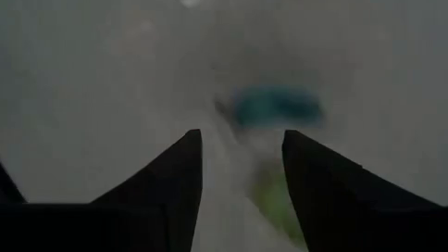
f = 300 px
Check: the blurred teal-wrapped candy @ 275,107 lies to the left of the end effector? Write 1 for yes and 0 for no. 0
